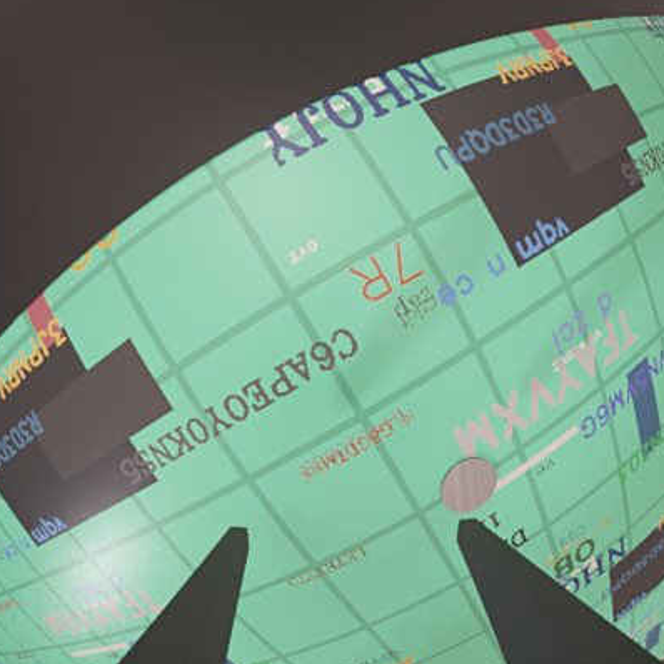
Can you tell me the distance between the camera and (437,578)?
13.7 centimetres

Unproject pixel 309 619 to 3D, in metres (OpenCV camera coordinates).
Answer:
(-0.009, 0.128, 0.136)

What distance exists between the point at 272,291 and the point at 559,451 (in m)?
0.132

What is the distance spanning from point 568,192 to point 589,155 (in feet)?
0.083

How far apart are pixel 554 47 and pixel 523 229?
10.1cm

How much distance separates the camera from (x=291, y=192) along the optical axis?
122 mm

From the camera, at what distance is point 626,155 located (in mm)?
127

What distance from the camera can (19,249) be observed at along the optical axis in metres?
0.882

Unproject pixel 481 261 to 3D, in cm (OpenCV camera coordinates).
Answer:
(5.3, -2.6, 12.7)

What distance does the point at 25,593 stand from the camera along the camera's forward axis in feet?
0.419

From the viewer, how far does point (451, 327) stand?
0.422ft

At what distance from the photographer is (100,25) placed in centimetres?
83.3

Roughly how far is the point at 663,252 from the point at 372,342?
0.152 meters

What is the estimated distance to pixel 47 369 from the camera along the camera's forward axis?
12.1cm
